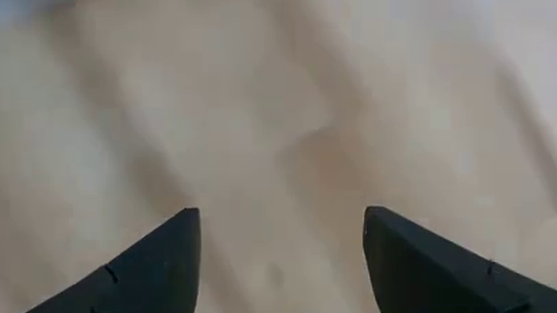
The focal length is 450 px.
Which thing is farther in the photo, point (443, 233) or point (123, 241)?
point (443, 233)

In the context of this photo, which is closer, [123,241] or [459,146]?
[123,241]

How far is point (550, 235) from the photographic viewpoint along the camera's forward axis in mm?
237

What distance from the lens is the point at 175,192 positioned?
0.21 m

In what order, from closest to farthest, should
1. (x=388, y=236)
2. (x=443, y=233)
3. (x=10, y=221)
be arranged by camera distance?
(x=388, y=236)
(x=10, y=221)
(x=443, y=233)

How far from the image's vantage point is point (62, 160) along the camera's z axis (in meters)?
0.20

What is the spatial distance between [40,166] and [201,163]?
0.07m

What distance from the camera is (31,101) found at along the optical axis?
0.659 ft

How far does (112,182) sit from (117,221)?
0.060 feet

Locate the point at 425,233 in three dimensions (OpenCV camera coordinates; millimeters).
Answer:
(29, 16, 92)

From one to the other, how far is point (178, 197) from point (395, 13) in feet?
0.46

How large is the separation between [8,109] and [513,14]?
0.822ft

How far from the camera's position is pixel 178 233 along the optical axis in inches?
3.40

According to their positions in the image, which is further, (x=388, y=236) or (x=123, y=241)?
(x=123, y=241)

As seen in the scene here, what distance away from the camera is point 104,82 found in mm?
206

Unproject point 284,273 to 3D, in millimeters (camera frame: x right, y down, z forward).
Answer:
(3, 56, 218)

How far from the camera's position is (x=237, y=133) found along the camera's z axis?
21.5 cm

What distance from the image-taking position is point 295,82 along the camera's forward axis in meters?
0.22

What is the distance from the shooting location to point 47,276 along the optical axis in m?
0.20

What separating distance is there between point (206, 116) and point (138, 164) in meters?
0.04

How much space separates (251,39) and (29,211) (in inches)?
5.18

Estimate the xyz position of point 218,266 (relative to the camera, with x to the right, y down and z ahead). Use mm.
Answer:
(-29, 52, 213)

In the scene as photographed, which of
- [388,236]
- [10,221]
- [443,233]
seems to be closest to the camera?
[388,236]
